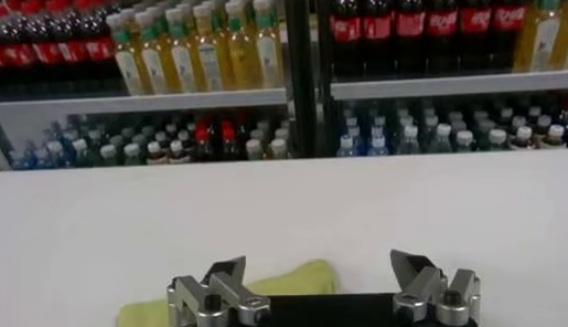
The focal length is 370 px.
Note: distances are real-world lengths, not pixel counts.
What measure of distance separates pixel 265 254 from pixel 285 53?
573 millimetres

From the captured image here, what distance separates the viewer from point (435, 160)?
391 mm

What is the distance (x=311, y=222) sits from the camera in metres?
0.328

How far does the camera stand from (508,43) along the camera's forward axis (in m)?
0.803

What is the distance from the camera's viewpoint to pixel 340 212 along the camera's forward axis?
0.335 metres

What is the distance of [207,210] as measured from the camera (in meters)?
0.362

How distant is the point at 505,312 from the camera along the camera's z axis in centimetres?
22.3

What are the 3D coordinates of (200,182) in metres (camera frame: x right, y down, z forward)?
(-0.092, 0.022, 0.410)

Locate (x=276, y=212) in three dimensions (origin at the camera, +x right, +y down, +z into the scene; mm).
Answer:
(-7, 47, 347)

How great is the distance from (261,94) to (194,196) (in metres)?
0.558

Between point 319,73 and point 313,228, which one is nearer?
point 313,228

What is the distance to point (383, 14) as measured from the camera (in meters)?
0.815

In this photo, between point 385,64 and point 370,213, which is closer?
point 370,213

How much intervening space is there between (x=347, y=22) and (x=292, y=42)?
153mm

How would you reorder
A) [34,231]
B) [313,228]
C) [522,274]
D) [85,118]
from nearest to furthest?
[522,274] < [313,228] < [34,231] < [85,118]

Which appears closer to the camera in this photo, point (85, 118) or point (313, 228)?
point (313, 228)

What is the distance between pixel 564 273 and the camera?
0.242 meters

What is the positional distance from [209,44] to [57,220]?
2.049 ft

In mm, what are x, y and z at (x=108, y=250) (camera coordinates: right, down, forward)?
(-154, 77, 330)

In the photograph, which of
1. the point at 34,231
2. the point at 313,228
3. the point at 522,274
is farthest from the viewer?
the point at 34,231

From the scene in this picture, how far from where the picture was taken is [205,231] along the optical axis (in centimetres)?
33.6

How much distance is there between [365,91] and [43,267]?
733 millimetres

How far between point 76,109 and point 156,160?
23.7 cm
